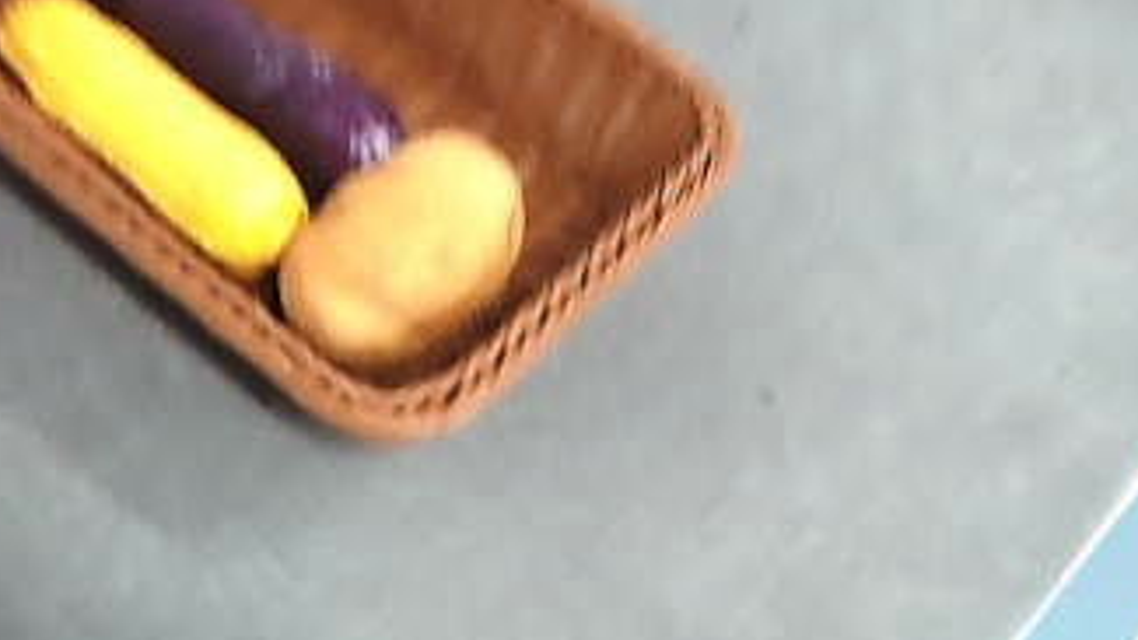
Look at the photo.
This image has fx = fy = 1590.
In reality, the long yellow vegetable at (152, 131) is 0.04 m wide.
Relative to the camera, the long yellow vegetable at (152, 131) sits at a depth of 0.53 m.
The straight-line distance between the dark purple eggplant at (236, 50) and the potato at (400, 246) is 0.10 m.
